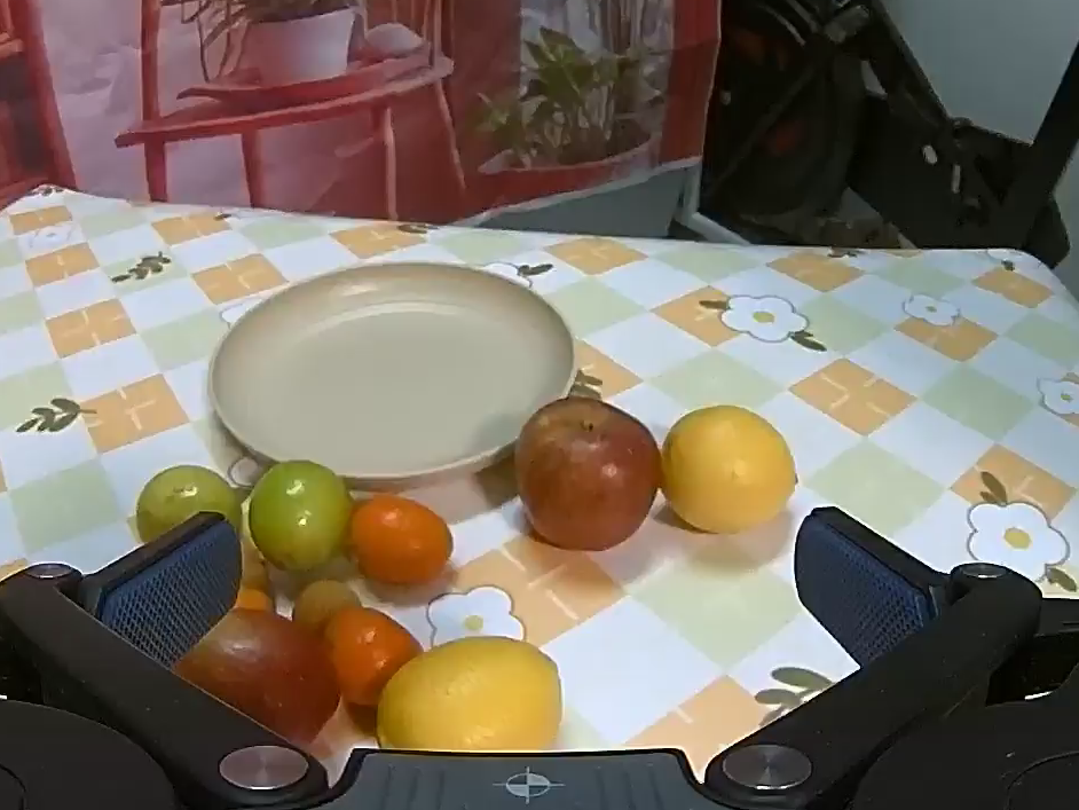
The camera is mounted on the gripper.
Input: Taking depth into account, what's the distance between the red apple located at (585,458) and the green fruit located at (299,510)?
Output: Best guess: 0.122 m.
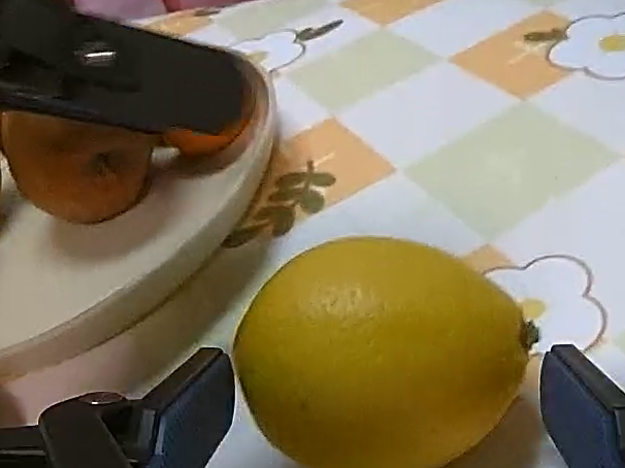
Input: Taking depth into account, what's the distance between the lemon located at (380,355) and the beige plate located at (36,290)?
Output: Best guess: 0.199 m.
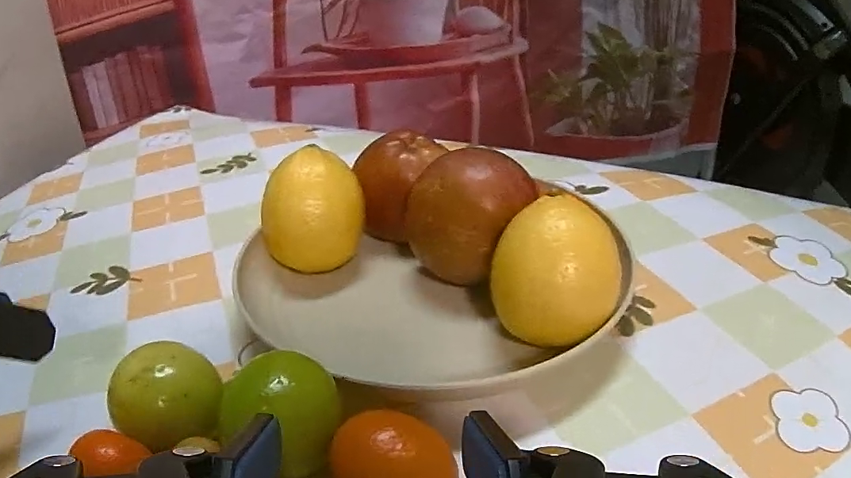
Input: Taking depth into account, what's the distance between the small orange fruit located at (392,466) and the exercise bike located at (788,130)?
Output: Best guess: 1.281 m.
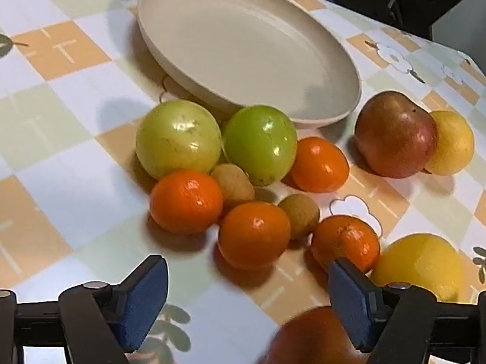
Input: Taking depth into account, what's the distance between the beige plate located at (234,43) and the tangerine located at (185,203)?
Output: Best guess: 0.199 m.
